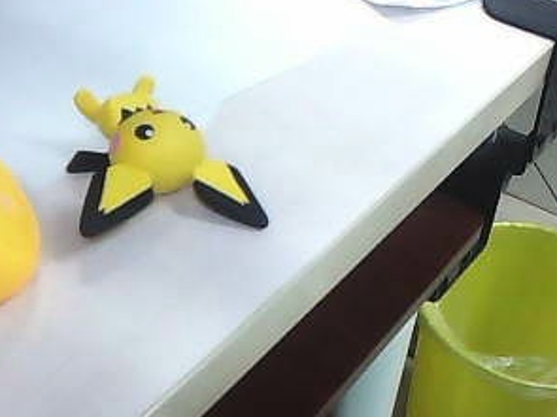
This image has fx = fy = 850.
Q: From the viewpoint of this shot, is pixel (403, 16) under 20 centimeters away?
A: No.
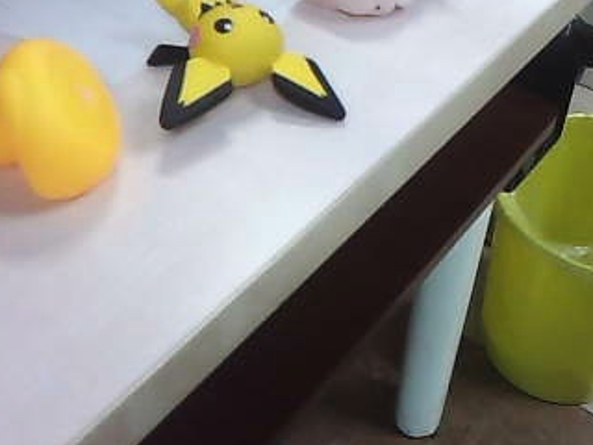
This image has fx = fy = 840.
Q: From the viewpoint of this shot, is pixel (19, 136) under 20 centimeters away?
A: No.
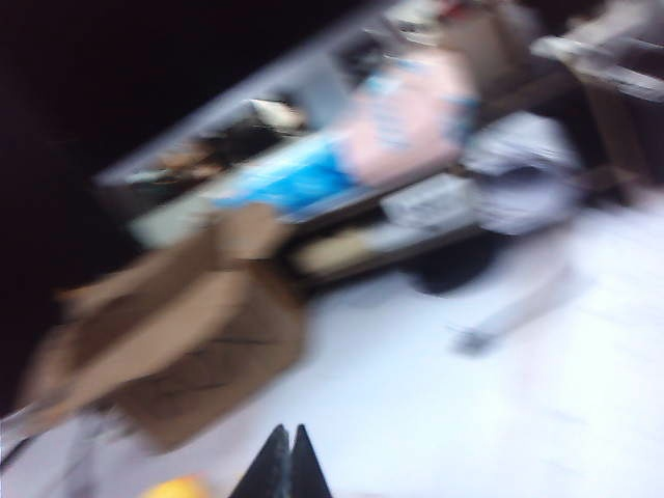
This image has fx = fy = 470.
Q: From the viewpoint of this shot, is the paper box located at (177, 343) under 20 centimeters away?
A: No.
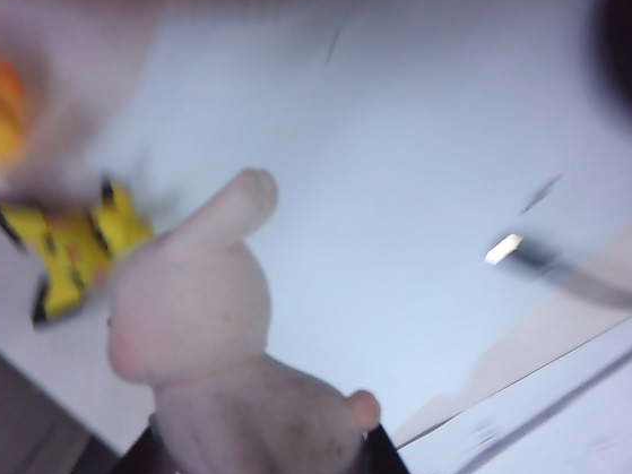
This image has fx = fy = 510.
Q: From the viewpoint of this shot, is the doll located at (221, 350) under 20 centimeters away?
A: Yes.
